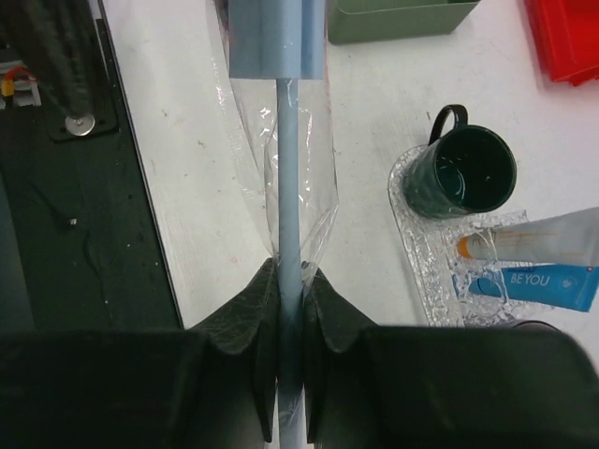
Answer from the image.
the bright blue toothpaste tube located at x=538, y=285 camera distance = 12.8 inches
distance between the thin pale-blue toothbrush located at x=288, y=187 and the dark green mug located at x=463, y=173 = 15.2 inches
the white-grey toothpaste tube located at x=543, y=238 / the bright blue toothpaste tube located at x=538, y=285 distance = 1.8 inches
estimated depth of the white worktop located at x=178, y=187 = 15.8 inches
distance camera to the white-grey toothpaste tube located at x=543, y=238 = 12.3 inches
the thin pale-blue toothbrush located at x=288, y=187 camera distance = 4.0 inches
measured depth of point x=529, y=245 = 12.8 inches
